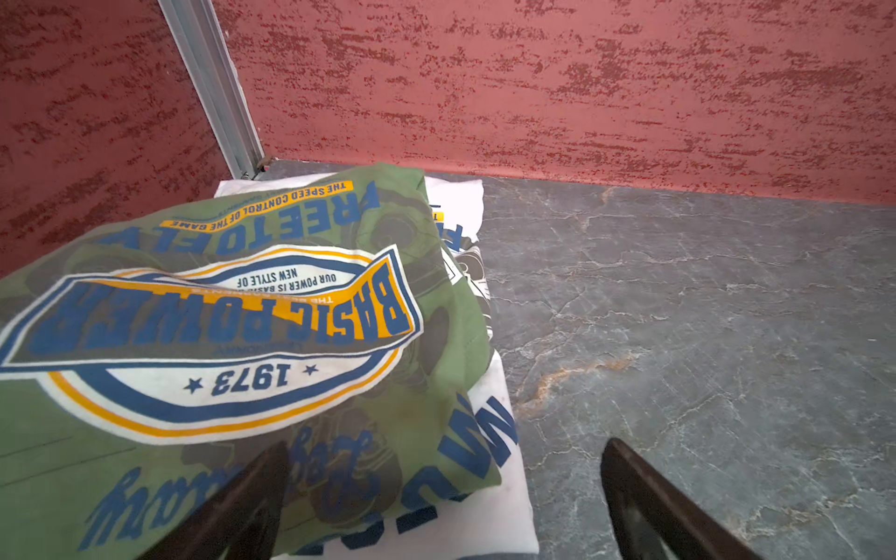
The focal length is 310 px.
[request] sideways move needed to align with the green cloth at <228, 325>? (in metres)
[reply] I'd say 0.112 m to the left.
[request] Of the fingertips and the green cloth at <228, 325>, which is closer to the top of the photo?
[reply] The green cloth at <228, 325> is closer to the top edge than the fingertips.
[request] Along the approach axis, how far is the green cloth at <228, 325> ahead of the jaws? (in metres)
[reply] About 0.077 m, forward only.
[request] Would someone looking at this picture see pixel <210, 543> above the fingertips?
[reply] No.
